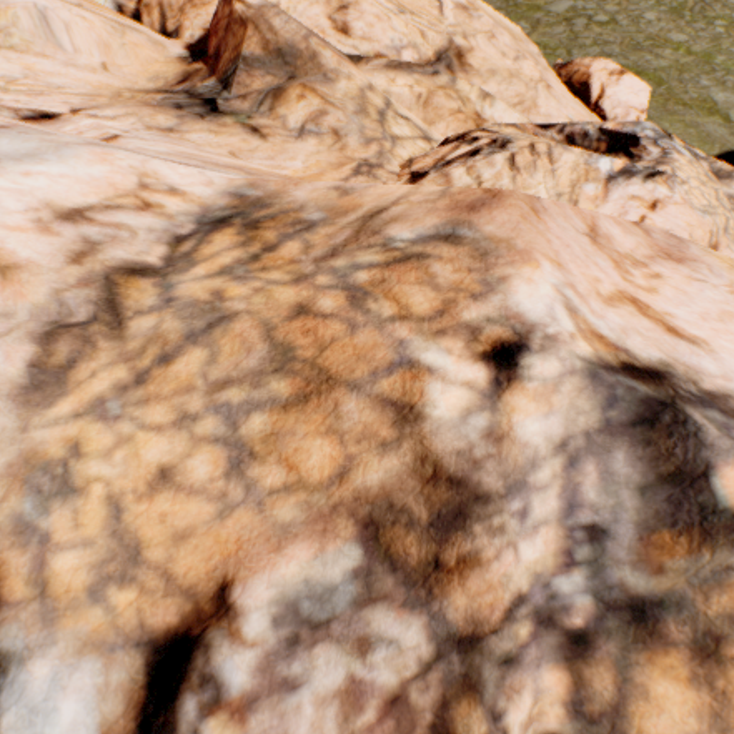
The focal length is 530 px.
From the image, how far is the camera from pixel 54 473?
2738mm

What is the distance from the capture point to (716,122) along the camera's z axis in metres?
15.1

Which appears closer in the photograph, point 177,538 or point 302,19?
point 177,538

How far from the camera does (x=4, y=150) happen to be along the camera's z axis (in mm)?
3723

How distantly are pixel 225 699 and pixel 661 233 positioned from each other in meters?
4.65

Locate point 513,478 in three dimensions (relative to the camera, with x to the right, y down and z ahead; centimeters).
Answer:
(69, 51, 260)

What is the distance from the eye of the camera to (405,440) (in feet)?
8.28

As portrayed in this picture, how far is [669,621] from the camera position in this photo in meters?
2.70

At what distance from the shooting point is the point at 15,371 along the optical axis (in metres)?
2.99

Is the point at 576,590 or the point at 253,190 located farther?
the point at 253,190

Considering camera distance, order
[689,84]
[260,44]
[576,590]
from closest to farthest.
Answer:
[576,590], [260,44], [689,84]

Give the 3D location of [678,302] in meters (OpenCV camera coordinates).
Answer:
(2.11, -0.46, 3.59)

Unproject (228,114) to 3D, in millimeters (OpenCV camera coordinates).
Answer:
(-2630, -4835, 9580)

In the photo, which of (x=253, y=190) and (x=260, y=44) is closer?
(x=253, y=190)

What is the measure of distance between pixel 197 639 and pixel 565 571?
1.71 meters

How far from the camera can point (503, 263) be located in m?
3.09

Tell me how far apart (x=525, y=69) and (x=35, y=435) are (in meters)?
16.4

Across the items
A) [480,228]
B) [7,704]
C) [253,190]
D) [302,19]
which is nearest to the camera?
[7,704]

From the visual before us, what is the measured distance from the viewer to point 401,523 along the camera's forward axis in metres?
2.42

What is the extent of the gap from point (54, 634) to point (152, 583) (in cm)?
41

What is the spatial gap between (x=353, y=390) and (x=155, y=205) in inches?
95.7

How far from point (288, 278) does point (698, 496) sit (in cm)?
243

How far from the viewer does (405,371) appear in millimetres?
2693
